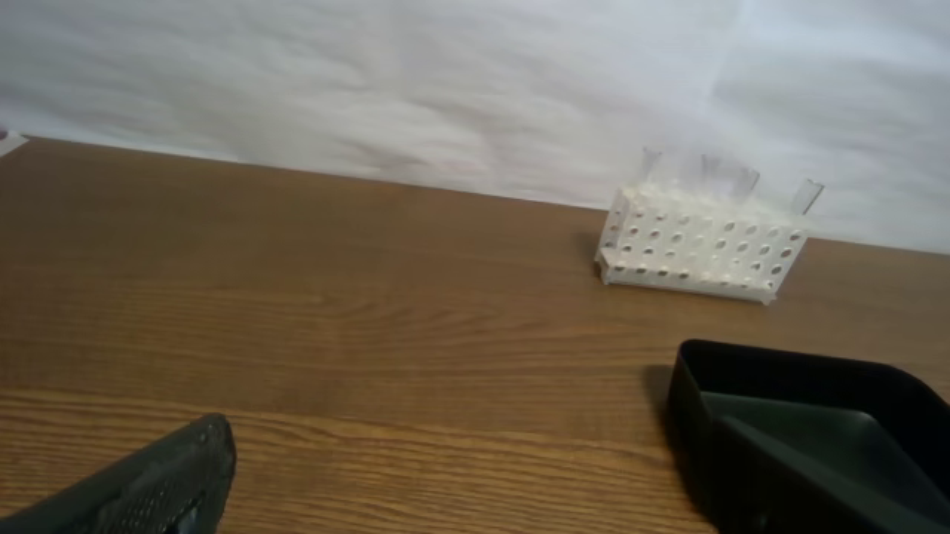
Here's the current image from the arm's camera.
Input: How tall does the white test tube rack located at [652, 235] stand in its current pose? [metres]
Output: 0.090
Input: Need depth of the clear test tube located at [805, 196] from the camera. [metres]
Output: 0.616
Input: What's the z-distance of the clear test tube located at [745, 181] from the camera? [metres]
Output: 0.620
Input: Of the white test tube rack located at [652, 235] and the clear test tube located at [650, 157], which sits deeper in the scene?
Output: clear test tube
